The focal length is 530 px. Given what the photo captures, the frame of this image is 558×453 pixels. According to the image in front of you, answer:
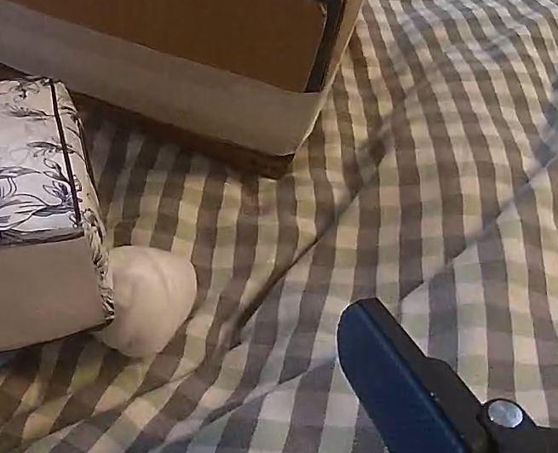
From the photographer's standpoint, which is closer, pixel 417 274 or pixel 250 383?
pixel 250 383

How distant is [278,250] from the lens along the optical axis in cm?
23.1

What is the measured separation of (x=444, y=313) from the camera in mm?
171

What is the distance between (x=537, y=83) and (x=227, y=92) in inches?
7.47

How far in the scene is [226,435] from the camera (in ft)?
0.486

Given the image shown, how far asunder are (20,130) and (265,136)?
0.381 ft

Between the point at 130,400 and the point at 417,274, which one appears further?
the point at 417,274

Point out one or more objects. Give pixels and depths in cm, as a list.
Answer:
- checked bedspread (422, 170): 24.0 cm

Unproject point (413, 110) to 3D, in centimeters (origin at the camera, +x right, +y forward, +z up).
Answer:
(7.5, 27.3, 5.9)

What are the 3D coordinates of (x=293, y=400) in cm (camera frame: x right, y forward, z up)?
(0.7, 15.5, -5.3)

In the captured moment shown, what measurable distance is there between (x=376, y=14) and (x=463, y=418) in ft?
1.128

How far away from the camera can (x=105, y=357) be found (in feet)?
0.602

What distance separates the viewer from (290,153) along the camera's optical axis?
0.255 meters

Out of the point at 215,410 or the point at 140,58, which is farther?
the point at 140,58

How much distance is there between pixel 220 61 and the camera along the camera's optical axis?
21.4 cm

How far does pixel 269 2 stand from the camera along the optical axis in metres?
0.188

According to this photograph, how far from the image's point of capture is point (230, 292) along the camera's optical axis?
0.216m

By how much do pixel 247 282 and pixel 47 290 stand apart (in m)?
0.097
